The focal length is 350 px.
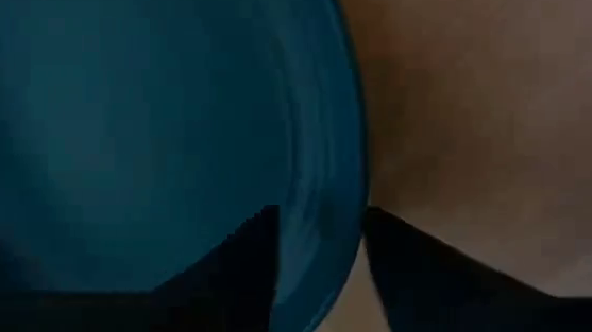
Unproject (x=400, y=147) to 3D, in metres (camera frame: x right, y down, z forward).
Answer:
(0.033, -0.006, 0.109)

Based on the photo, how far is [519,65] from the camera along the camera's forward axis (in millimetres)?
91

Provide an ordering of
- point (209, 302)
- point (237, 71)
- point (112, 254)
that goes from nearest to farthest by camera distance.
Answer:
point (209, 302)
point (237, 71)
point (112, 254)

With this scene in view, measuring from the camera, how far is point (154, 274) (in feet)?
0.51

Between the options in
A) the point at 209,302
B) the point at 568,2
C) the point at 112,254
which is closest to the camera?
the point at 209,302

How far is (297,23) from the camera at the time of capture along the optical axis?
3.92 inches

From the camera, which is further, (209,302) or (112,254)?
(112,254)

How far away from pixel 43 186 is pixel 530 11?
0.20m

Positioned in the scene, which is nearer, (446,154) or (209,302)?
(209,302)

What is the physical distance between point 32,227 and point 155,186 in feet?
0.27

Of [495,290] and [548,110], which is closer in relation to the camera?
[495,290]

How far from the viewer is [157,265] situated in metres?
0.15

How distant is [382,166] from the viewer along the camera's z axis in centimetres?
11.3

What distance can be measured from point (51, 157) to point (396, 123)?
149 millimetres

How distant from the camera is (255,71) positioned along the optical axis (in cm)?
11.3

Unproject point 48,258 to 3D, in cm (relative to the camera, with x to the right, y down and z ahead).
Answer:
(-12.5, 4.7, 17.0)

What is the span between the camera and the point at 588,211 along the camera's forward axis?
9.7 centimetres

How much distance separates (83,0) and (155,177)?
72mm

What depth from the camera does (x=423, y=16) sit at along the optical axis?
0.09 meters

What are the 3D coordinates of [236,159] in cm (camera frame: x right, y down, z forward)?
(-2.2, -0.2, 12.6)

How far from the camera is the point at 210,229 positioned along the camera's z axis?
139mm

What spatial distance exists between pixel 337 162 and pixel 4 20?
0.15 m

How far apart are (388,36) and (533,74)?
39mm
